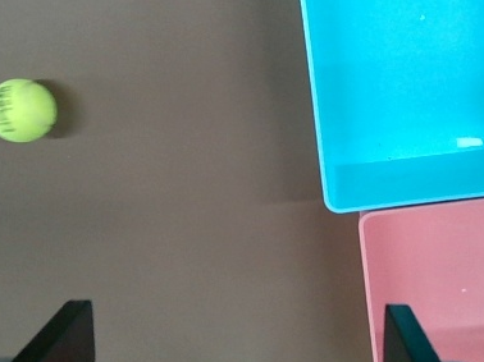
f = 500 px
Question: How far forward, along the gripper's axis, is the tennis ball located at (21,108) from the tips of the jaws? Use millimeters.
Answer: approximately 359 millimeters

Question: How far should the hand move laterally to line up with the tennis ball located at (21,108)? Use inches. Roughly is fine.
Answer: left by 10 inches

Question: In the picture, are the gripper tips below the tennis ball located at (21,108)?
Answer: yes

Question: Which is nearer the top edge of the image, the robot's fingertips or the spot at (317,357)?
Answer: the robot's fingertips

